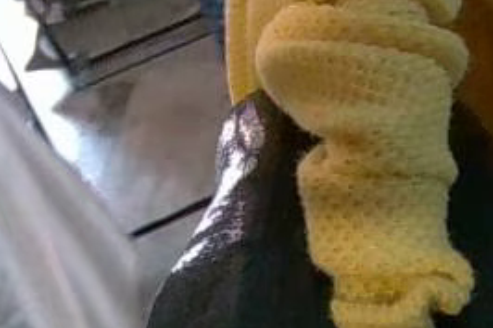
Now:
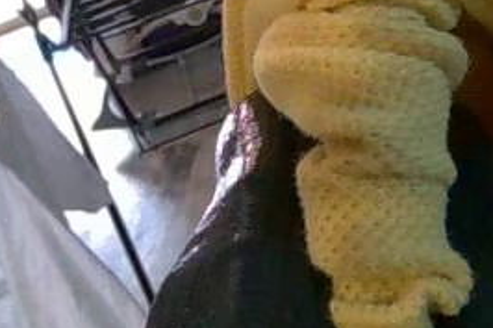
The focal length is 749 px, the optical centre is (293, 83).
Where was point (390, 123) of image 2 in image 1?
moved
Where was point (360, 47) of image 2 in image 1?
moved
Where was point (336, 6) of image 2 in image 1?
moved
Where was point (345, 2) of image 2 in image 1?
moved
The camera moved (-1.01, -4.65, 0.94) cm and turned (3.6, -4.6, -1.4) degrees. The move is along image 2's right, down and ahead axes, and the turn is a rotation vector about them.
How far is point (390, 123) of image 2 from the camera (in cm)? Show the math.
Same point in image 1: it moved, so can't triangulate
Depth by eye ≈ 6.1 cm
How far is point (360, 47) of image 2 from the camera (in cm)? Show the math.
Same point in image 1: it moved, so can't triangulate
Depth by eye ≈ 6.3 cm
